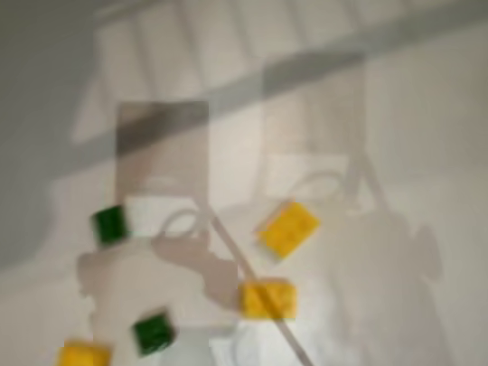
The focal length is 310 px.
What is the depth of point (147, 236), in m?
0.172
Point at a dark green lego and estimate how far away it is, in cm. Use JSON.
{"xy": [153, 332], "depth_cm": 16.9}
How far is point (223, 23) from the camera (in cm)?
17.2
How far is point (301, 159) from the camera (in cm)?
16.0
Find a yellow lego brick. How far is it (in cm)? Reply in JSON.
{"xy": [83, 361], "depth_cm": 17.6}
